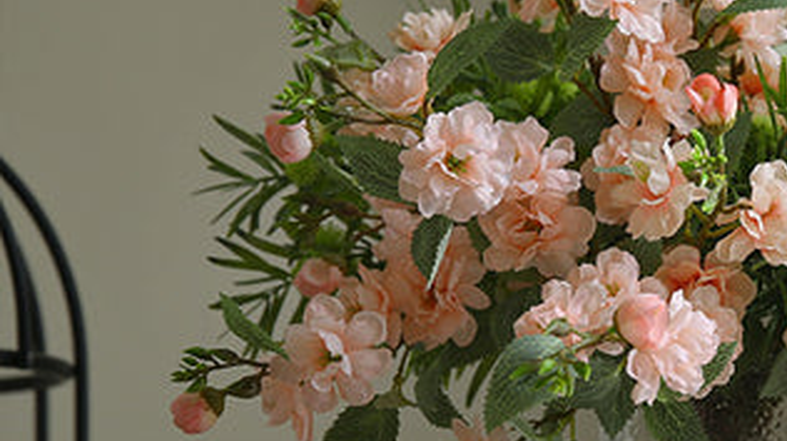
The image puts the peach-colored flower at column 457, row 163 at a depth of 4.3 feet.
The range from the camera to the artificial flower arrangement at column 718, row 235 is 4.5 feet.
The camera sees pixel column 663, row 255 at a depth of 4.6 feet.
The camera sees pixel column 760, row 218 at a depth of 4.4 feet.
